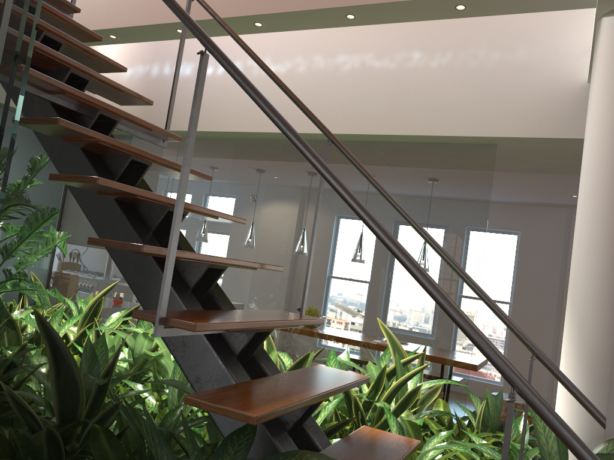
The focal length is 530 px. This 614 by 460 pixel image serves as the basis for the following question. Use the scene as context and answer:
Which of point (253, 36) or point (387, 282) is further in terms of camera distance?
point (253, 36)

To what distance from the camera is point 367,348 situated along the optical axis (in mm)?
3347

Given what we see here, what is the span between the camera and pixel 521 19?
307 cm

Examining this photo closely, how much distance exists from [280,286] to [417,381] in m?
1.28

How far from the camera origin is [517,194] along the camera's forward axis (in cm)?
586

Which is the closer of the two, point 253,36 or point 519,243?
point 253,36

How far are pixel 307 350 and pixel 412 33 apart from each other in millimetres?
2147

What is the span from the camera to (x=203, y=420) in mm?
1861

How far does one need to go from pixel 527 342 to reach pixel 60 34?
6.99 feet

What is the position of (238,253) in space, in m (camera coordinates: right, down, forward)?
(-0.49, 0.17, 3.85)

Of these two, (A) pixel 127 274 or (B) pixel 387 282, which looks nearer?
(A) pixel 127 274

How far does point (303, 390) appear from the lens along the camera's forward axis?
1470 mm

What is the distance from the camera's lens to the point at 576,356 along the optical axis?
80.4 inches

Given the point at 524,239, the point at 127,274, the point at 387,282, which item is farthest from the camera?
the point at 524,239

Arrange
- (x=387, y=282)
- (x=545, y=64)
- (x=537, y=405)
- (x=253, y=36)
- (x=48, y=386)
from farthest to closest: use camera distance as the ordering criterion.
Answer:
1. (x=253, y=36)
2. (x=387, y=282)
3. (x=545, y=64)
4. (x=48, y=386)
5. (x=537, y=405)

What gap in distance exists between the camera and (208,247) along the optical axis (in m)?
3.97

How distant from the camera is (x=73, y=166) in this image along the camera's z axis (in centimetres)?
186

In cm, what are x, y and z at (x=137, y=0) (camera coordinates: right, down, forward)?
(-107, -145, 335)

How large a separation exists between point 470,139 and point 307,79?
3.85 ft

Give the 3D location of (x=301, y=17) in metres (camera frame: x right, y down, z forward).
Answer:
(-0.03, -1.16, 2.89)

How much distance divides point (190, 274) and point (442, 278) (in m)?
1.94

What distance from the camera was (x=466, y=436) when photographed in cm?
265

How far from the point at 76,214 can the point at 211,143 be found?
1.46 m
